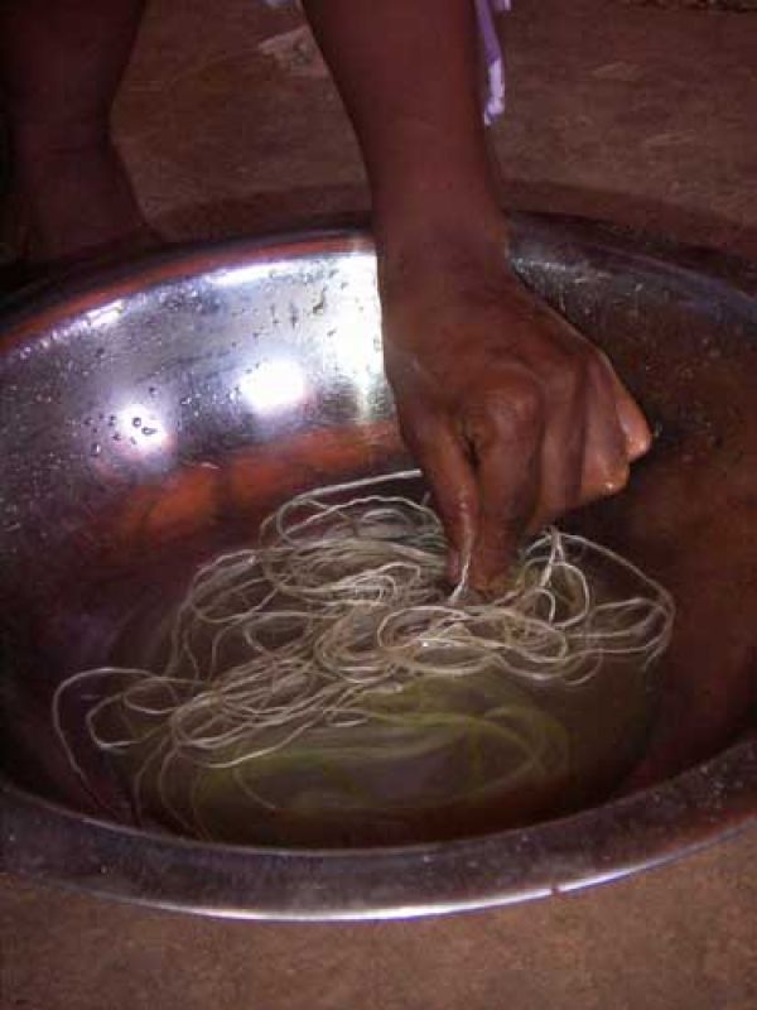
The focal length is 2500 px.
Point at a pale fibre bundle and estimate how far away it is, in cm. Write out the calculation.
Pixel: (361, 633)
Opposite edges: (58, 688), (654, 582)
Apparent span = sqrt((654 - 58)^2 + (688 - 582)^2) = 605 px
Actual span ≈ 29.0 cm
Depth = focal length * actual span / apparent span = 2500 * 29.0 / 605 = 119.8 cm
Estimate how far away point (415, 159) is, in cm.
114.5
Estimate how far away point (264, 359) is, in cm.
132.2
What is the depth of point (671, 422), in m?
1.23
